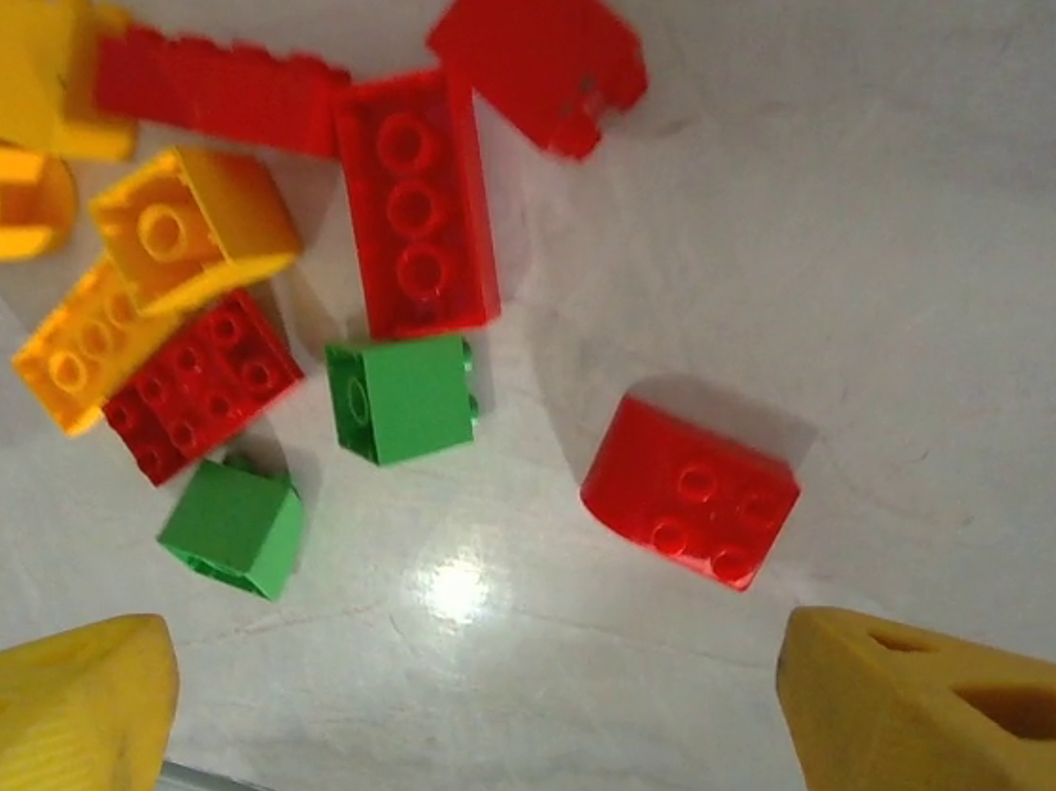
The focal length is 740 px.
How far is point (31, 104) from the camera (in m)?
0.200
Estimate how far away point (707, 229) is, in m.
0.190
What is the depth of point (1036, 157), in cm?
16.8
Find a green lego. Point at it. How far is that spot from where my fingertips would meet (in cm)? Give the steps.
Where the fingertips would meet: at (475, 652), depth ≈ 9.3 cm
Green lego: at (403, 399), depth ≈ 19.5 cm
Ahead = object depth − fingertip depth = 19.5 − 9.3 = 10.2 cm
Right of the fingertips ≈ -1.7 cm
Down from the fingertips ≈ -2.8 cm
Straight-line distance = √(ahead² + right² + down²) = √(10.2² + (-1.7)² + (-2.8)²) = 10.7 cm
